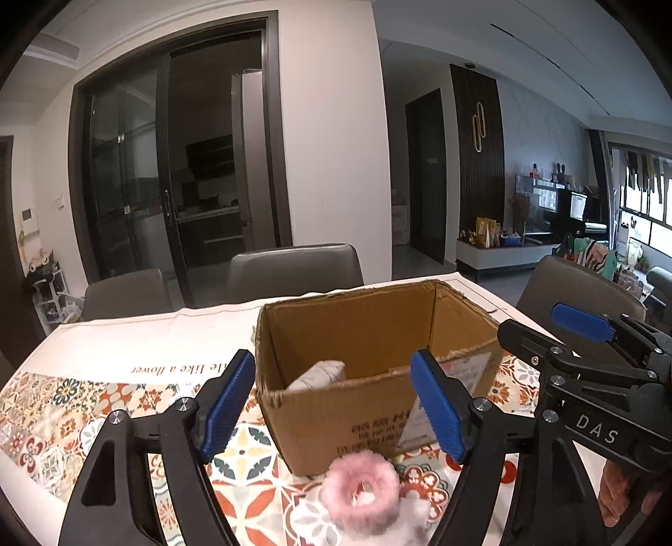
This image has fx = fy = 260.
Query: Looking at this photo, what's the depth of point (547,243)? (Unit: centimetres)
Result: 223.8
Query: What's the distance to point (218,270) from the camera position? (Unit: centimetres)
Result: 293.7
Query: Depth-wise, which is further back, point (332,138) or point (162,404)?
Result: point (332,138)
Query: Checking: how far is point (153,137) from my camera right now? (Unit: centimetres)
Result: 109.6
Query: Is point (345,452) less than 16 cm away from where the picture was taken? (Y/N)
Result: N
Query: What is the distance between the camera and point (315,353)? (Unit: centimetres)
Result: 32.6
Query: Using depth, how far is point (315,353) from point (345,452)? (Unit: centimetres)
Result: 14.1
